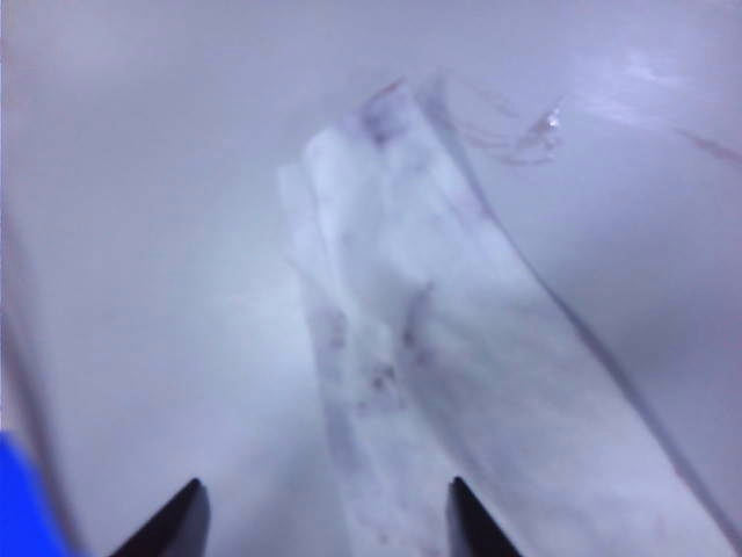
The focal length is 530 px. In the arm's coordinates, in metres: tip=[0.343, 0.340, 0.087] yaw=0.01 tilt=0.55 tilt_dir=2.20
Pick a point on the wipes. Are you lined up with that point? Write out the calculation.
Wipes: at (430, 349)
Going straight down, the gripper lands at: (422, 383)
Offset right in the picture ≈ 0.002 m
Offset up in the picture ≈ 0.010 m
Picture right, in the arm's axes = (cos(yaw), sin(yaw)) = (cos(0.01), sin(0.01)) = (1.000, 0.010)
Picture up, in the arm's axes = (-sin(yaw), cos(yaw)) = (-0.010, 1.000)
Move = offset right × picture right + offset up × picture up = 0.002 × (1.000, 0.010) + 0.010 × (-0.010, 1.000) = (0.002, 0.010) m
New position = tip + move = (0.343, 0.340) + (0.002, 0.010) = (0.345, 0.350) m
Distance to move = √(0.002² + 0.010²) = 0.010 m
Lined up (within 0.02 m)? 0.010 < 0.02, so yes
